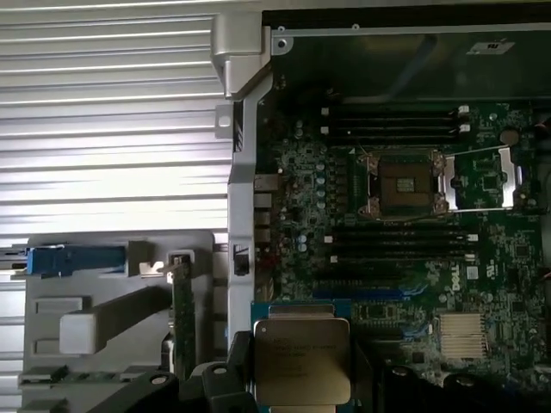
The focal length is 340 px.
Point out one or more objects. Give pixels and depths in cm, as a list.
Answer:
- cpu (301, 361): 12.6 cm

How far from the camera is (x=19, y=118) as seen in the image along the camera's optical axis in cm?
40.6

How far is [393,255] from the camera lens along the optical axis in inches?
14.34

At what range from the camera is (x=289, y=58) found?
0.261 meters

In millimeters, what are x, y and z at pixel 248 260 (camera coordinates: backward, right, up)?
(-220, -17, -32)

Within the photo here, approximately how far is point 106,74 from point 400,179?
368mm

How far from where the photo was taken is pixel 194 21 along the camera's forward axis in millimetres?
417

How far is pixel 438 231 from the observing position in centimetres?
36.5

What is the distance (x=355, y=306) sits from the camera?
36.6 centimetres

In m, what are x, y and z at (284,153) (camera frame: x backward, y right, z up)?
(-0.381, 0.011, 0.064)

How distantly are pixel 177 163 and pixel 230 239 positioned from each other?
205 mm

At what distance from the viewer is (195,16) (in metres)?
0.419

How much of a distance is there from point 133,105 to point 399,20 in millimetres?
306

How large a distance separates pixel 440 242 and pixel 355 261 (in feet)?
0.305

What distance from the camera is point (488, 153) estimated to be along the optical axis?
372mm

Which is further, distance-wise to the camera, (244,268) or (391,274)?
(391,274)

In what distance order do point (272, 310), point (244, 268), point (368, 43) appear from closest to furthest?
1. point (272, 310)
2. point (244, 268)
3. point (368, 43)

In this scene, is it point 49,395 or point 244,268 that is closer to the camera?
point 244,268
